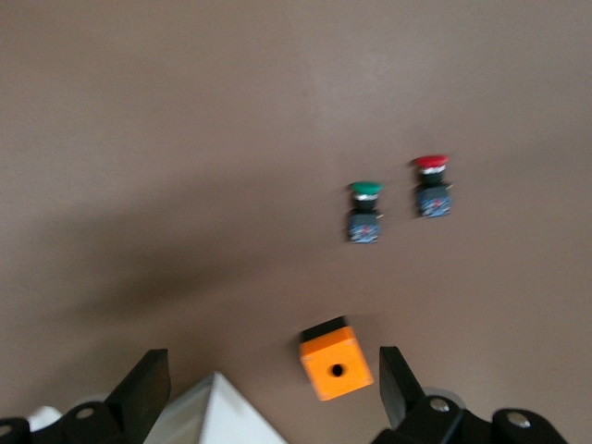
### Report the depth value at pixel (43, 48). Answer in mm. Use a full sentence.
Along the camera's viewing axis, pixel (43, 48) is 427 millimetres out.

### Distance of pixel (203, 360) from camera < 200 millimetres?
No.

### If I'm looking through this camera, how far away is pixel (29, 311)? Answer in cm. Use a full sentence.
In camera coordinates, pixel (29, 311) has a depth of 50.8 centimetres.

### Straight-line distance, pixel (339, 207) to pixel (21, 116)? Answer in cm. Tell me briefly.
Straight-line distance, pixel (339, 207) to pixel (21, 116): 42.2 centimetres.

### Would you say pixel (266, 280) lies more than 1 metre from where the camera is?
No.

